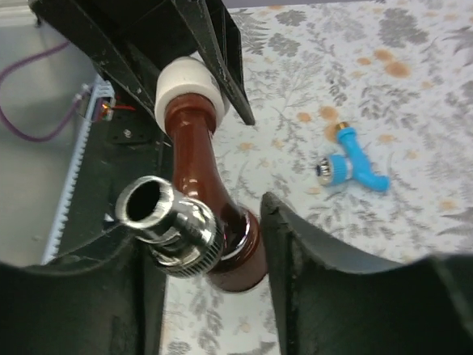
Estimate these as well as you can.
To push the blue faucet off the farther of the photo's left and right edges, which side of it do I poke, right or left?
Right.
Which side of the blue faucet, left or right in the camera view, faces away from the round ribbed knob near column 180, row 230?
Right.
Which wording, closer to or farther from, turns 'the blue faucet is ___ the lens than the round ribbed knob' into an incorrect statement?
Closer to.
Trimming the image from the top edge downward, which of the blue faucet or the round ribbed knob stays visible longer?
The round ribbed knob.
